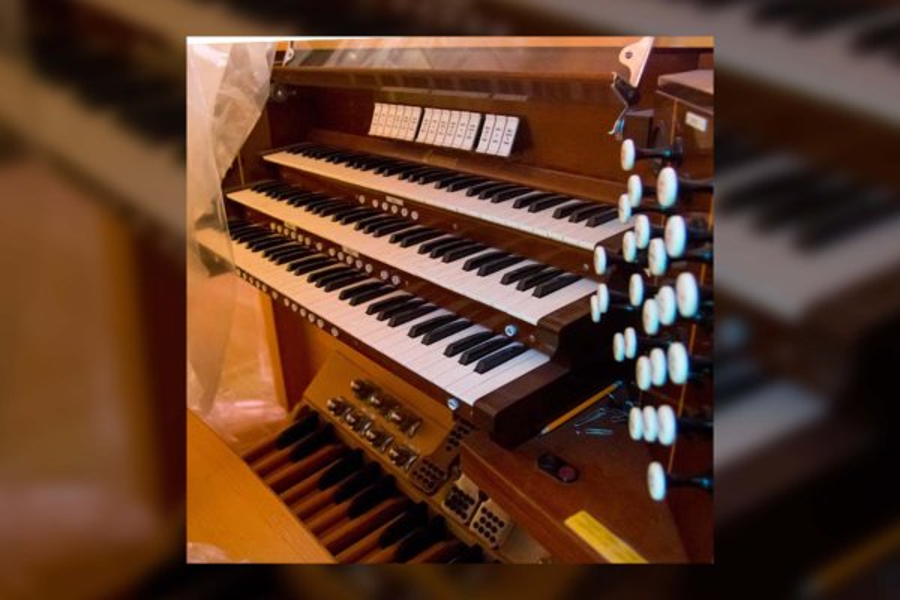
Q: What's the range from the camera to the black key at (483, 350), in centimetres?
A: 110.0 centimetres.
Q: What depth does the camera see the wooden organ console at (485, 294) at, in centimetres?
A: 110.2 centimetres.
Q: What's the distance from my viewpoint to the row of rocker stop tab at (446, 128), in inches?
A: 52.1 inches.
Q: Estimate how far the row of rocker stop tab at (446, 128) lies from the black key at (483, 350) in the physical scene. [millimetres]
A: 454 millimetres.
